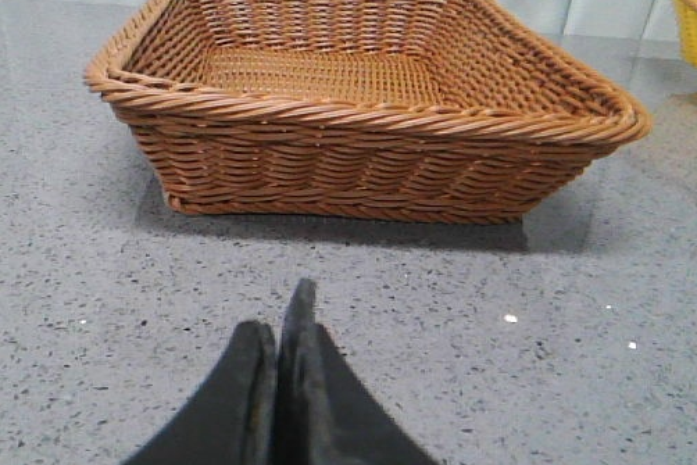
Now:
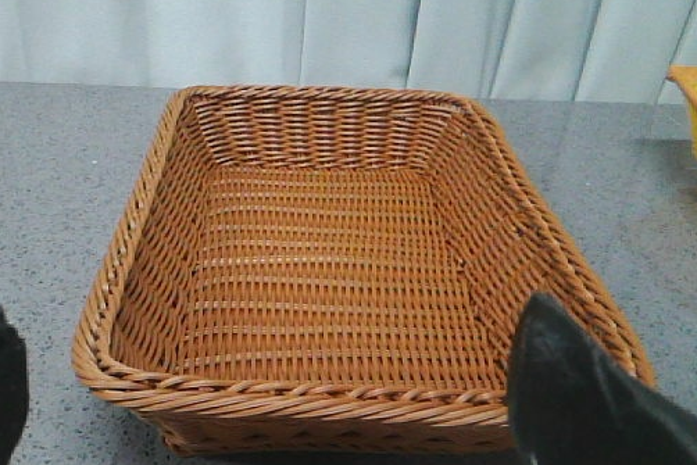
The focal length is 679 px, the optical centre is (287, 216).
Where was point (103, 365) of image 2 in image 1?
[113, 75]
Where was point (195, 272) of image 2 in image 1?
hidden
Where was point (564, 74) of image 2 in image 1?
[553, 7]
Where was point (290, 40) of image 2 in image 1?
out of view
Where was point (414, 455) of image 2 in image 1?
[415, 223]
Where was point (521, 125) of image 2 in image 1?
hidden
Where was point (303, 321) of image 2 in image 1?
hidden
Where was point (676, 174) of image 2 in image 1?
[663, 77]
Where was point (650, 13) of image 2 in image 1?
out of view
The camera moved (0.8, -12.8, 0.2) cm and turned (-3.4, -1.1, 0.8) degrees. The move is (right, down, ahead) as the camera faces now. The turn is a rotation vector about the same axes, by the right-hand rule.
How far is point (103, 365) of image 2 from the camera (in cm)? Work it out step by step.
Match in image 1: (113, 75)
Lens distortion: small
Without the rotation = (113, 75) rotated by (3.4, 1.1, -0.8) degrees = (122, 36)
Disparity in y = 36 - 365 = -329 px
Pixels from centre = 36 - 216 = -180 px
Depth = (focal length * move down - pixels from centre * move ahead) / disparity = (679 * (-12.8) - (-180) * 0.2) / (-329) = (-8691.2 - (-36)) / (-329) = -8655.2 / (-329) = 26.3 cm
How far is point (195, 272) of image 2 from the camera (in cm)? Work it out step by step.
Match in image 1: hidden, so can't triangulate
Depth: about 41.6 cm
